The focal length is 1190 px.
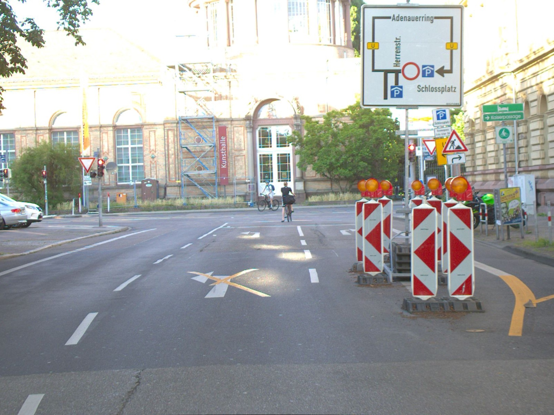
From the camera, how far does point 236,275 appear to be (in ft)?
64.3

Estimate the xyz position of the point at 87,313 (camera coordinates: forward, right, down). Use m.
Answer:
(14.53, -2.32, 1.30)

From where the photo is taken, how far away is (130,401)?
27.3ft

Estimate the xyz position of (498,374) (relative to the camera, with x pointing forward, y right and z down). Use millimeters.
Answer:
(9284, 1727, 1292)

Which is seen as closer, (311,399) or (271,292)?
(311,399)

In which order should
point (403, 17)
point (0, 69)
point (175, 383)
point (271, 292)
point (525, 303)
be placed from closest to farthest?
point (175, 383)
point (525, 303)
point (271, 292)
point (403, 17)
point (0, 69)

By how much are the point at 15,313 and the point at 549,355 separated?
732 cm

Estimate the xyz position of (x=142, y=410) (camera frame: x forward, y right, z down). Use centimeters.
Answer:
(802, -91, 137)

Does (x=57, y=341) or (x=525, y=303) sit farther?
(x=525, y=303)

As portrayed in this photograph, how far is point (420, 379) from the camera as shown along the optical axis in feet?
29.8

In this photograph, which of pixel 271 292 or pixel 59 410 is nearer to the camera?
pixel 59 410

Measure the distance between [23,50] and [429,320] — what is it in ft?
58.1

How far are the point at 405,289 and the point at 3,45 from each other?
12.8 m

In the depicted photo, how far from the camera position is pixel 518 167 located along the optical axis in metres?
47.5

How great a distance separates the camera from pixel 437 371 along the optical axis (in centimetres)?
942

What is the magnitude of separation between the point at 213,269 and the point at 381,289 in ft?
15.6

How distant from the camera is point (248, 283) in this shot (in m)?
18.0

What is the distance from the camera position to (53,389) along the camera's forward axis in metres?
8.88

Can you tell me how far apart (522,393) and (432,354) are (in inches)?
73.6

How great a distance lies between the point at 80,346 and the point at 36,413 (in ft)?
11.4

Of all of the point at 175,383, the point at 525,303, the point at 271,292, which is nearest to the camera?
the point at 175,383

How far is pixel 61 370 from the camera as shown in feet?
32.4

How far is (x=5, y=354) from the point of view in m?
11.3
